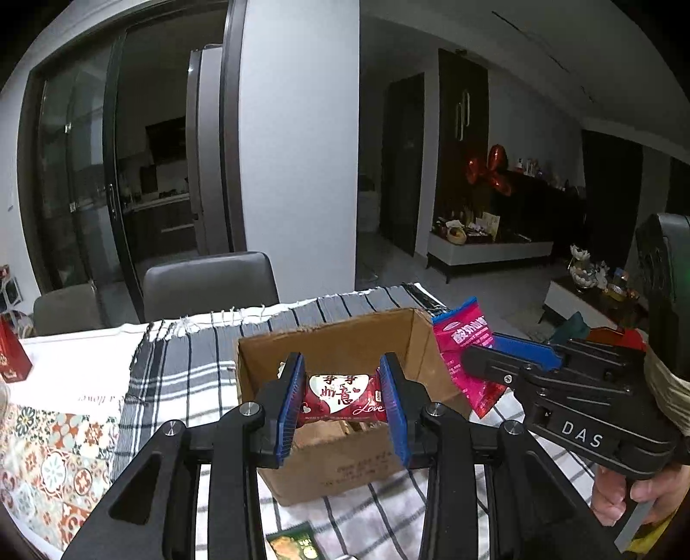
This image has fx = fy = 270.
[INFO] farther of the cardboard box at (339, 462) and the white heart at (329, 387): The cardboard box.
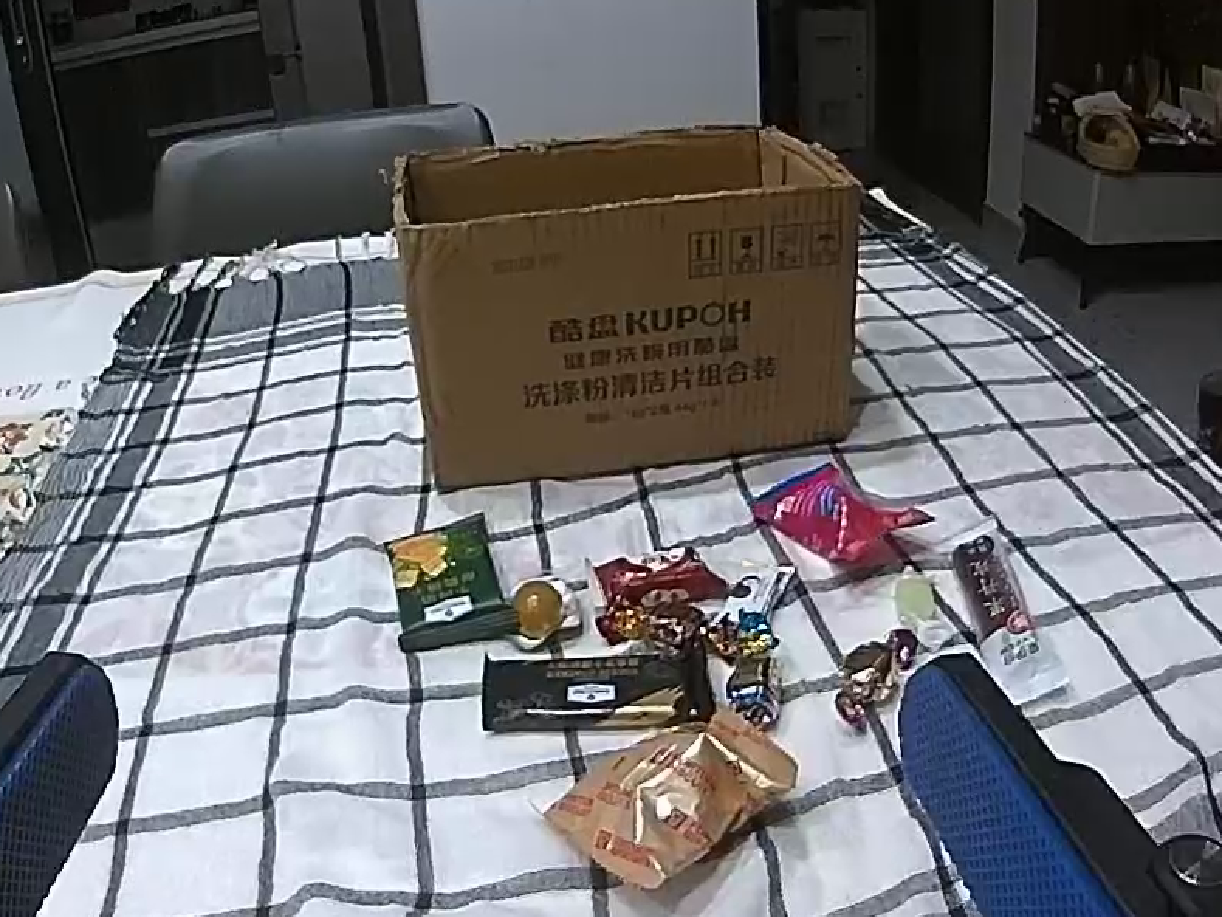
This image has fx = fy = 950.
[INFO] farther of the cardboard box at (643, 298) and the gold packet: The cardboard box.
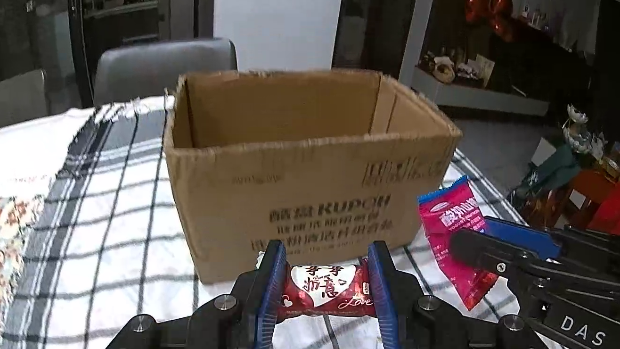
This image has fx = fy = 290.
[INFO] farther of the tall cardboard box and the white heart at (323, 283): The tall cardboard box.
